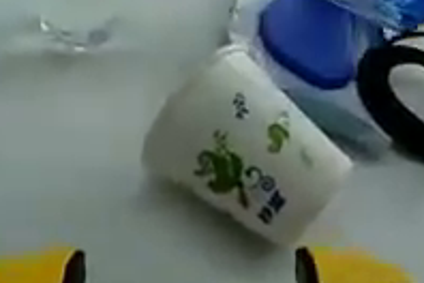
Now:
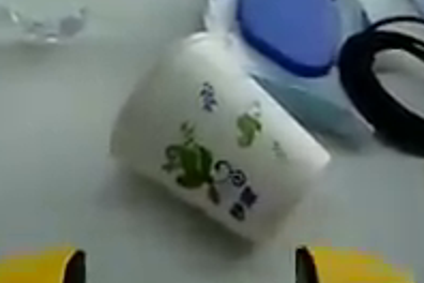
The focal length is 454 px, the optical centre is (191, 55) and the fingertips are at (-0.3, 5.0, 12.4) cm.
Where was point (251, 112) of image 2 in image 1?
[280, 121]
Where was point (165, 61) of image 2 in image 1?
[200, 71]
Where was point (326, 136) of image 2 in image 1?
[348, 145]
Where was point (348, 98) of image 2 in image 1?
[366, 109]
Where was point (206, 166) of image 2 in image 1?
[237, 171]
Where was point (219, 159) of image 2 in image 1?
[250, 165]
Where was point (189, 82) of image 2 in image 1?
[222, 92]
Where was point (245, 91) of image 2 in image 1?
[274, 101]
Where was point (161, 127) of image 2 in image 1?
[195, 135]
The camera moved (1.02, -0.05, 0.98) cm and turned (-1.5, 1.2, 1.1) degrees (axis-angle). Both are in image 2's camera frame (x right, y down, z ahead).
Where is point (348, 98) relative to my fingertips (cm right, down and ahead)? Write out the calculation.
Match in image 1: (366, 109)
Lens distortion: too large to triangulate
Depth by eye ≈ 27.1 cm
Right of the camera ≈ 9.8 cm
Down from the camera ≈ 2.7 cm
Offset = (right, down, depth) - fingertips = (9.8, 2.7, 27.1) - (-0.3, 5.0, 12.4) = (10.1, -2.3, 14.7) cm
If I closed now, would that point be between the fingertips? no
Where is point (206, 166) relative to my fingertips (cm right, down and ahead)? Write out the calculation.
Match in image 1: (237, 171)
Lens distortion: small
Corrected for the turn = (237, 171) rotated by (1.5, -1.2, -1.1) degrees = (229, 157)
Shift in x = 229 - 206 = 23 px
Pixels from centre = 229 - 191 = 38 px
Depth = (focal length · move right - pixels from centre · move ahead) / shift = (454 · 1.02 - 38 · 0.98) / 23 = (463.08 - 37.24) / 23 = 425.84 / 23 = 18.5 cm
Right of the camera = (x - centre x) · depth / focal length = (206 - 191) · 18.5 / 454 = 0.6 cm
Down from the camera = (y - centre y) · depth / focal length = (166 - 55) · 18.5 / 454 = 4.5 cm
Offset = (right, down, depth) - fingertips = (0.6, 4.5, 18.5) - (-0.3, 5.0, 12.4) = (0.9, -0.5, 6.1) cm
If I closed now, would that point be between the fingertips? no
